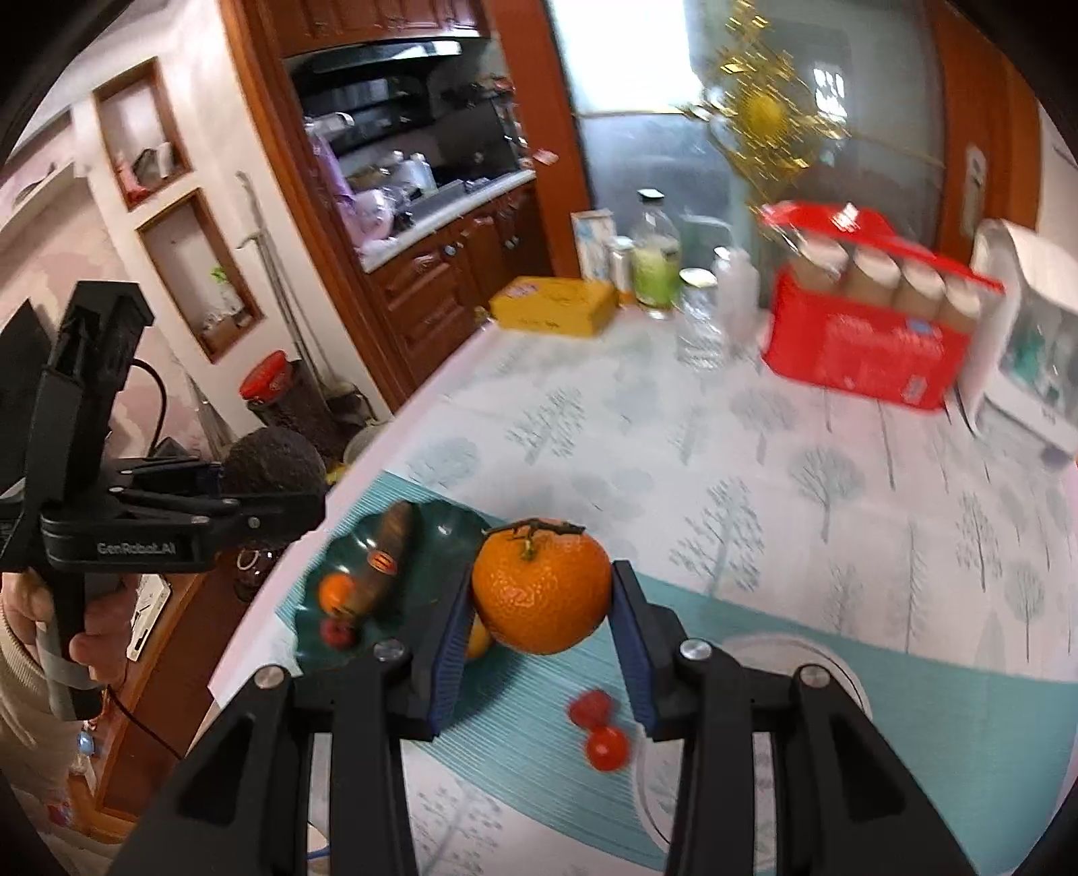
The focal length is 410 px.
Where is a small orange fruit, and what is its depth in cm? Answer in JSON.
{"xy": [335, 593], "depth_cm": 34.6}
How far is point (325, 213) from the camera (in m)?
0.898
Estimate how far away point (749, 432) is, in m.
0.422
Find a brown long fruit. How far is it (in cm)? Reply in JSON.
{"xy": [388, 560], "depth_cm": 36.7}
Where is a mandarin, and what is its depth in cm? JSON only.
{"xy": [541, 585], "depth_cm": 9.9}
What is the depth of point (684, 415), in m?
0.457
